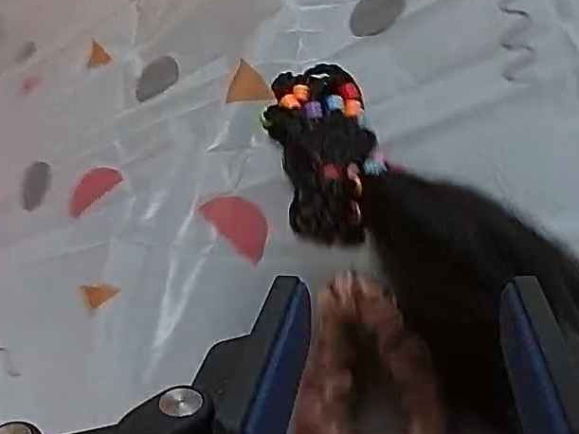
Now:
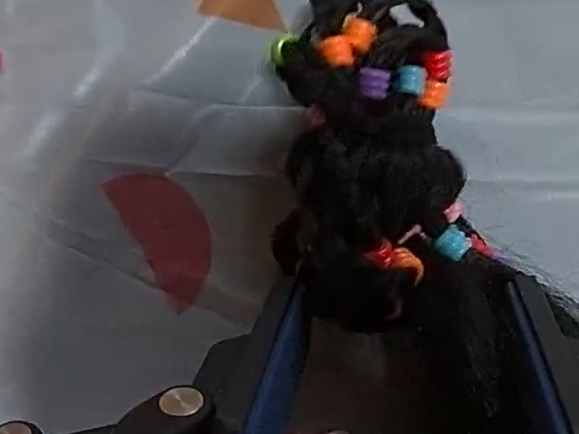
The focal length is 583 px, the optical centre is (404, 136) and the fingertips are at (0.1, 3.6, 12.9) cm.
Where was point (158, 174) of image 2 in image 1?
[229, 195]
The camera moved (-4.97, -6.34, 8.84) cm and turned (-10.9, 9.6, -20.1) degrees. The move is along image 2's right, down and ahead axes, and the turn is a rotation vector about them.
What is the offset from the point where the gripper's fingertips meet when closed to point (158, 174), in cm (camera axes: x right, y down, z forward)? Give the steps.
Same point in image 1: (229, 195)
Lens distortion: large, but it mostly cancels out here
Corrected for the turn = (229, 195) rotated by (10.9, -9.6, 20.1) degrees = (125, -1)
Shift in y = -1 − 174 = -175 px
Pixels from centre = -1 − 136 = -137 px
Depth = (focal length × move down − pixels from centre × move ahead) ÷ shift = (583 × (-6.34) − (-137) × 8.84) ÷ (-175) = (-3696.22 − (-1211.08)) ÷ (-175) = -2485.14 ÷ (-175) = 14.2 cm
Right of the camera ≈ -6.4 cm
Down from the camera ≈ 1.0 cm
From the fingertips = (right, down, depth) − fingertips = (-6.4, 1.0, 14.2) − (0.1, 3.6, 12.9) = (-6.5, -2.6, 1.3) cm
Between the fingers? no
